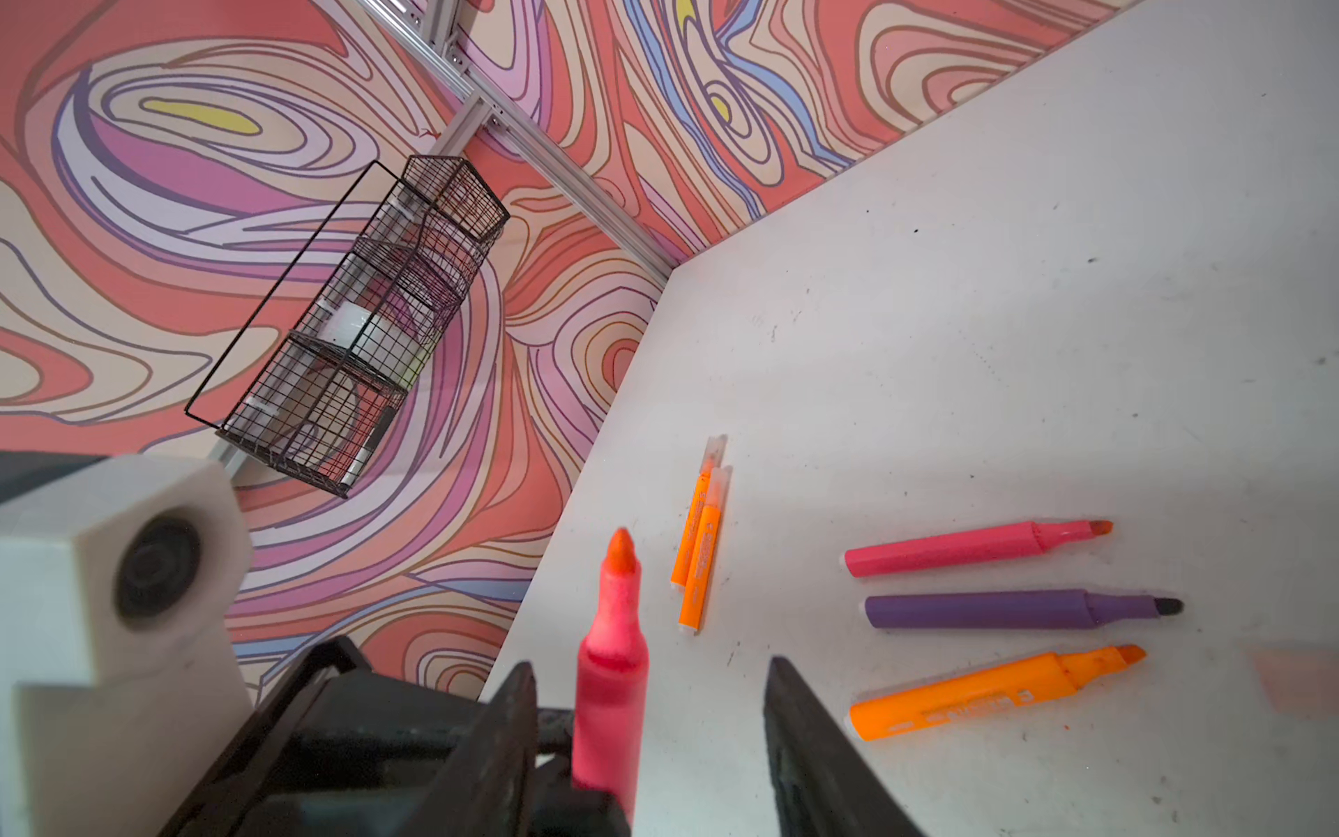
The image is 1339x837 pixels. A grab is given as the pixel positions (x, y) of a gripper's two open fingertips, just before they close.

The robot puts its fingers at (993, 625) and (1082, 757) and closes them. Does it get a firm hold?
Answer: No

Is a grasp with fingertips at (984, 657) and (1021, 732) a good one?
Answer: Yes

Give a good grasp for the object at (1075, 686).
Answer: [[964, 652], [1002, 743]]

